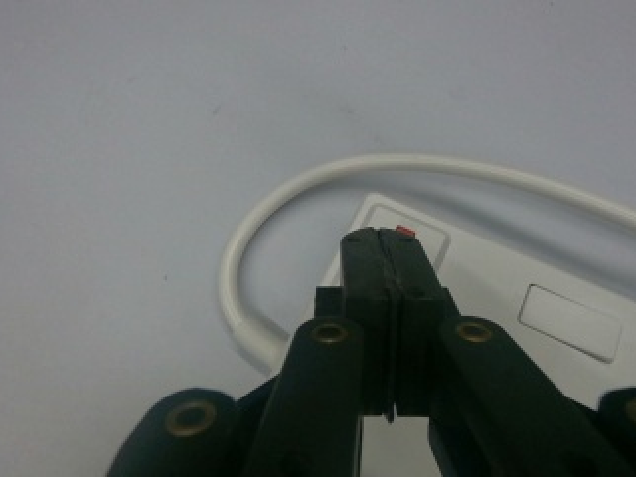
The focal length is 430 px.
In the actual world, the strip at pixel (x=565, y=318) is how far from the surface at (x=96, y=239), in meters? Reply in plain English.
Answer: As the crow flies, the strip at pixel (x=565, y=318) to the surface at (x=96, y=239) is 0.177 m.
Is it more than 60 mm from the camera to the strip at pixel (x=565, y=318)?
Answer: Yes
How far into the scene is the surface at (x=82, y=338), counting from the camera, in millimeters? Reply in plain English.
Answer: The surface at (x=82, y=338) lies at roughly 168 mm from the camera.
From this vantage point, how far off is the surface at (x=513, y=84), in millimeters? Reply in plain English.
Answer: The camera is separated from the surface at (x=513, y=84) by 189 mm.
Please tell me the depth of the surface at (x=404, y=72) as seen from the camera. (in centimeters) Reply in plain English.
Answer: The distance between the lens and the surface at (x=404, y=72) is 19.7 cm.
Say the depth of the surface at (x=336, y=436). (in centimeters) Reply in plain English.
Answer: The surface at (x=336, y=436) sits 5.2 cm from the camera.
